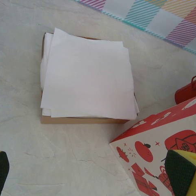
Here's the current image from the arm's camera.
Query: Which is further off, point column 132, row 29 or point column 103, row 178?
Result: point column 132, row 29
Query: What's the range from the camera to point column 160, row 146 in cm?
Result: 23.7 cm
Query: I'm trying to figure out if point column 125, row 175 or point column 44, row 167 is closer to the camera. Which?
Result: point column 44, row 167
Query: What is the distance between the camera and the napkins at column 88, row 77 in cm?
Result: 35.1 cm
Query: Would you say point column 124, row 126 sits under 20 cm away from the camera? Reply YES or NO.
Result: NO
